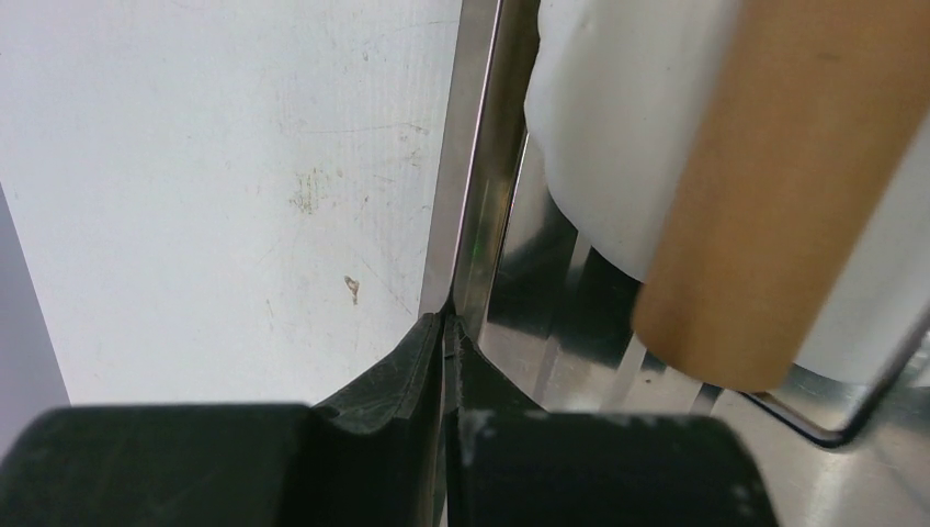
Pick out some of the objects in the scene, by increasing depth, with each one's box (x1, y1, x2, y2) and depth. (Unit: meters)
- brown cardboard tube: [633, 0, 930, 392], 0.069 m
- metal dish rack: [420, 0, 930, 526], 0.142 m

